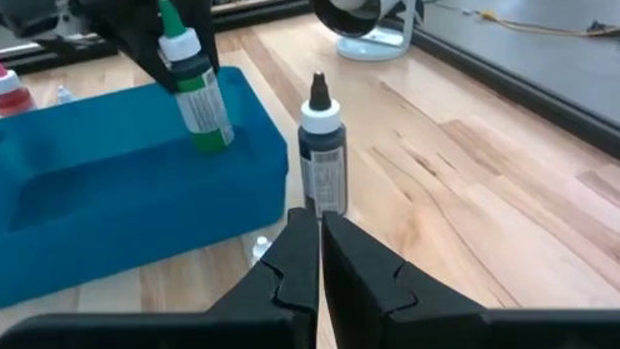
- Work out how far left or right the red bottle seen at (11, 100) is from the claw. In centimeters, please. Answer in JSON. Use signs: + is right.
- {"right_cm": -28.0}
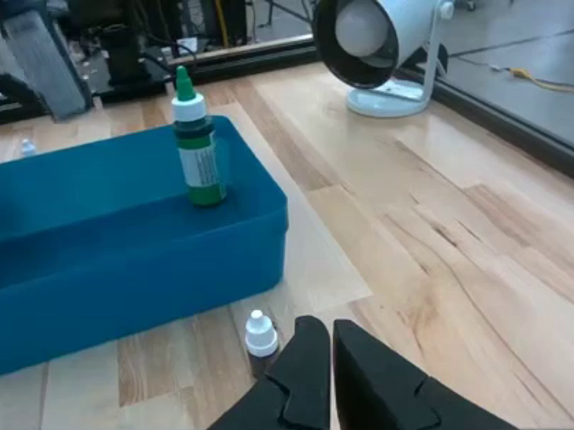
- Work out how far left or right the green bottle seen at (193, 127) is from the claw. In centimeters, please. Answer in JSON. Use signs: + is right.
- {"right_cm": -8.6}
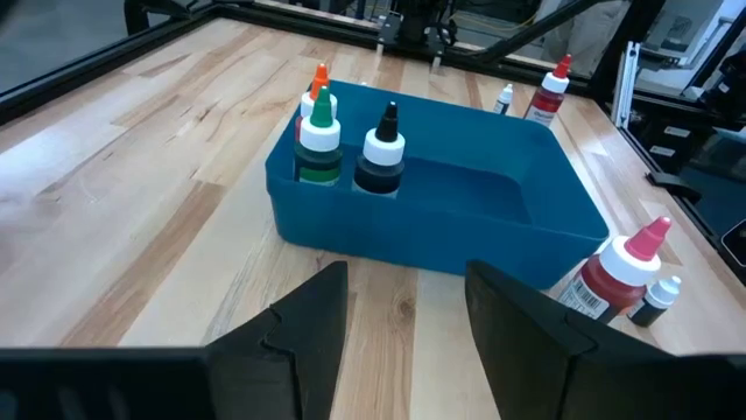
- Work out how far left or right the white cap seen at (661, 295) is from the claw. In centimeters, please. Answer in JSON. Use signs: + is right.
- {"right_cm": 20.4}
